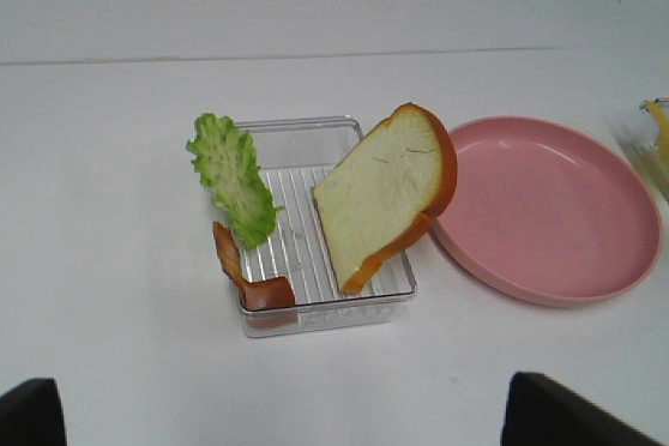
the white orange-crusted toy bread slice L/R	Right
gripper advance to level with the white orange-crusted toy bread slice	33.5 cm
